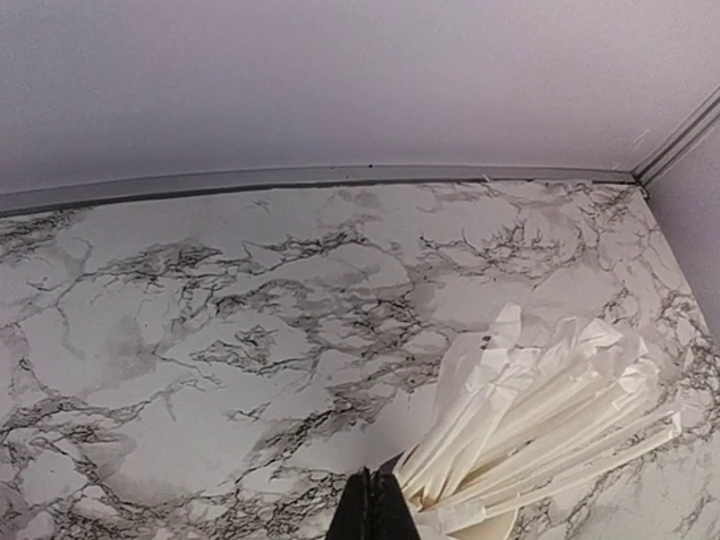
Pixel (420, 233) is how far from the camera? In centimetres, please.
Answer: Around 46.6 centimetres.
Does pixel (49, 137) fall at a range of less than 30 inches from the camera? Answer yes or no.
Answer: Yes.
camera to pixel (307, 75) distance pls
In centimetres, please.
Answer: Around 36.9 centimetres.
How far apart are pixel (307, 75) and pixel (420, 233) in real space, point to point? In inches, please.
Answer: Around 7.8 inches.
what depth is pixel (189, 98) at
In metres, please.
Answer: Around 0.352 metres.
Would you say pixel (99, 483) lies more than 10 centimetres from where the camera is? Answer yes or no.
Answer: Yes.
